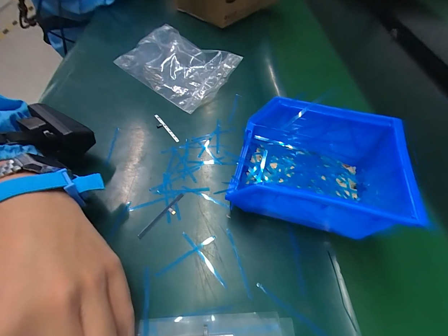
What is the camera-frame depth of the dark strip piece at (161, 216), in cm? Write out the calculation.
Opposite edges: (138, 238), (182, 193)
True size across the line of sight ~ 6.4 cm
Size in the image = sqrt((182 - 138)**2 + (238 - 193)**2) = 63 px
Focal length ~ 220 px
Depth = focal length * true size / size in the image = 220 * 6.4 / 63 = 22.3 cm
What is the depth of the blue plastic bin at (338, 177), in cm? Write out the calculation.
Opposite edges: (228, 184), (428, 220)
True size across the line of sight ~ 20.3 cm
Size in the image = sqrt((428 - 228)**2 + (220 - 184)**2) = 203 px
Depth = focal length * true size / size in the image = 220 * 20.3 / 203 = 22.0 cm
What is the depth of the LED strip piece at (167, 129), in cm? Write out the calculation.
Opposite edges: (154, 115), (177, 142)
True size across the line of sight ~ 4.8 cm
Size in the image = sqrt((177 - 154)**2 + (142 - 115)**2) = 35 px
Depth = focal length * true size / size in the image = 220 * 4.8 / 35 = 30.2 cm
